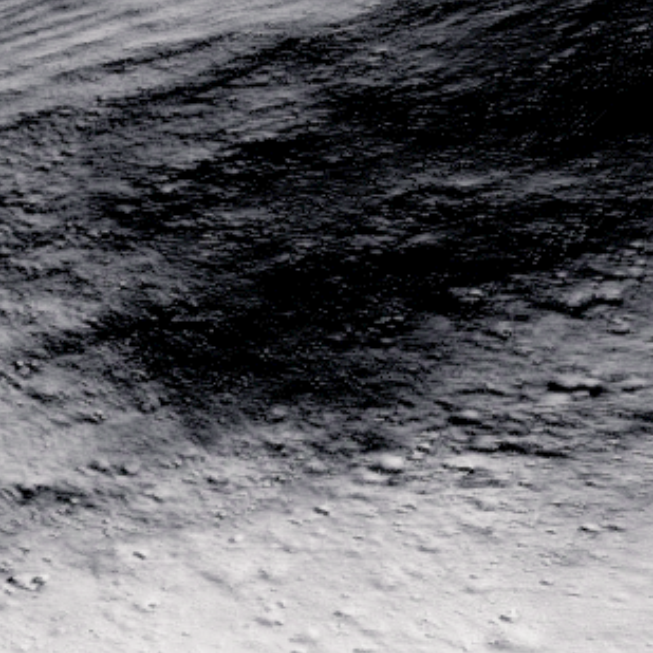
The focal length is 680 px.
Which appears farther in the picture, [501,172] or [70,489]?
[501,172]

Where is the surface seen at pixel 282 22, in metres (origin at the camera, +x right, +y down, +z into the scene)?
(-5.69, -34.37, 87.10)

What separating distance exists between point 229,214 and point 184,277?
768 centimetres

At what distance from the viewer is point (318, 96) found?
6595cm

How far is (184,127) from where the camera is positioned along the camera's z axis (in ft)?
221

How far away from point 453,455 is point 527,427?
347cm

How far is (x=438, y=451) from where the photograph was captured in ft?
104

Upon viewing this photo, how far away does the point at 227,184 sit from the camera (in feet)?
187

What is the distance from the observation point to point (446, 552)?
25461mm

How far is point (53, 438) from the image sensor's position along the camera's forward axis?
118ft

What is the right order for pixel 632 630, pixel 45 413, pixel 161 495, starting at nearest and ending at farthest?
pixel 632 630, pixel 161 495, pixel 45 413

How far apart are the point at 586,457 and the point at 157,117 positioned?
56501mm

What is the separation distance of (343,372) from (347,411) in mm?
2992

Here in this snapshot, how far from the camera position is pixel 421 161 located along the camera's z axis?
52810mm

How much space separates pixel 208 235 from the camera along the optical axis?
51.6 meters

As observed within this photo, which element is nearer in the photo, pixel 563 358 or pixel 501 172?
pixel 563 358

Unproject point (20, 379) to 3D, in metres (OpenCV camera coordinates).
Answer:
(-18.84, 3.26, 40.19)

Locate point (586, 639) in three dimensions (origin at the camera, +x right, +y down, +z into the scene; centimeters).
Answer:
(790, 951, 1984)

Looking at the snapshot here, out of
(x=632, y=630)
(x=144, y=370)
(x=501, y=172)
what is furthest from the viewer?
(x=501, y=172)

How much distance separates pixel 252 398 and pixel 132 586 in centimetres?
1407

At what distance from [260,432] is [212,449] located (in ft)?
9.07

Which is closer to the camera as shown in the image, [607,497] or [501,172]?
[607,497]

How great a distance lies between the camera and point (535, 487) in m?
27.8
